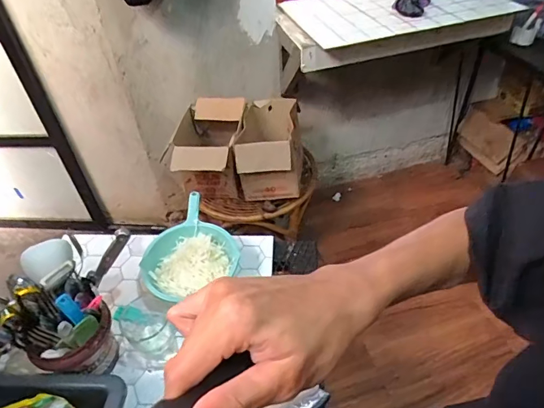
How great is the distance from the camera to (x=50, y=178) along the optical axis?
1.811 metres

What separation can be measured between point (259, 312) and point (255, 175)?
1200 mm

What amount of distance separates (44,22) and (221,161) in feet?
2.419

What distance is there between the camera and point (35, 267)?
0.619 m

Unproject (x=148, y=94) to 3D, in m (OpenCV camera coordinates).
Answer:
(-0.471, -0.419, 1.551)

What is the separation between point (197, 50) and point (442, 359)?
146.2cm

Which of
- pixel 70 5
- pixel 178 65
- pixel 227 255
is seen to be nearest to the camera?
pixel 227 255

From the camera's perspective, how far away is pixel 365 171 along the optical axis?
2273 mm

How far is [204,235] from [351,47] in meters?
0.874

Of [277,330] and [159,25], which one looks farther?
[159,25]

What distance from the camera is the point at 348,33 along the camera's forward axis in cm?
135.0

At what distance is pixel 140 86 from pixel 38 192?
0.799 m

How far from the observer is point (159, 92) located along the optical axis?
1565mm

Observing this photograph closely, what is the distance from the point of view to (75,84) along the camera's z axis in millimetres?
1496

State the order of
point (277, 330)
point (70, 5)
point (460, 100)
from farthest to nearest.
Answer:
1. point (460, 100)
2. point (70, 5)
3. point (277, 330)

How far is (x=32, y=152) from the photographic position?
171.2 cm

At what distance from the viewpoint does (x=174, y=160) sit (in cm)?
132.5

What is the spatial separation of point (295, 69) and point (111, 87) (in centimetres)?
69.7

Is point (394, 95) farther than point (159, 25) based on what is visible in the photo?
Yes

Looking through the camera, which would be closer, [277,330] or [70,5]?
[277,330]

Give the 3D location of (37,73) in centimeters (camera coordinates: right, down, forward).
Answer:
(-84.8, -46.9, 145.6)

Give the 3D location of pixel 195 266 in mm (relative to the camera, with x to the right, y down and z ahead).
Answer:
(-150, 122, 794)

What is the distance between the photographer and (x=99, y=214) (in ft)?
6.411
